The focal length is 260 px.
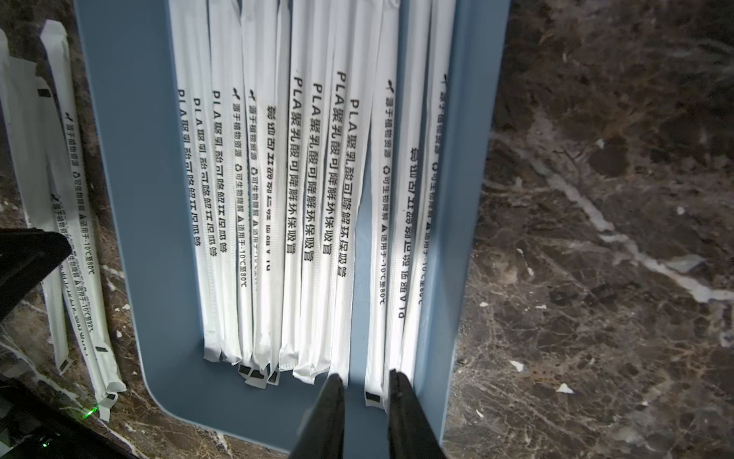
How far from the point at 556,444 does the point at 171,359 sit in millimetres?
254

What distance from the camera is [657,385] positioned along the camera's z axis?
0.14 m

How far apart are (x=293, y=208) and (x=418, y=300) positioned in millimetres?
89

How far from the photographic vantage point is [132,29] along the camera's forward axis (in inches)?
5.12

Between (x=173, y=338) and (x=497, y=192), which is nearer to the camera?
(x=497, y=192)

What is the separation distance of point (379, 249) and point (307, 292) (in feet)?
0.17

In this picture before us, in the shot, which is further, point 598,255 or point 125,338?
point 125,338

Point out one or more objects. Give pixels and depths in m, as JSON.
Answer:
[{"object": "smooth blue storage box", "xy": [131, 199], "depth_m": 0.141}]

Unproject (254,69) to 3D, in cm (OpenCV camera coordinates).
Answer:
(-5.8, -8.3, 13.7)

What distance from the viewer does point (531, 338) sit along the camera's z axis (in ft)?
0.48

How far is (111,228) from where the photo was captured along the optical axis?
20.3 cm

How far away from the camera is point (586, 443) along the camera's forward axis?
15.4 cm

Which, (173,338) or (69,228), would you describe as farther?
(69,228)

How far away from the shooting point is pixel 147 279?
15.5 centimetres

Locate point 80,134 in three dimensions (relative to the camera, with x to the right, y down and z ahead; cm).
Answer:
(-21.0, -7.1, 19.1)

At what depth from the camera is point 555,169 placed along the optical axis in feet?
0.42

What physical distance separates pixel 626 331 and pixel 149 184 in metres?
0.27

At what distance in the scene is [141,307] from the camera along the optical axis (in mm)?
154
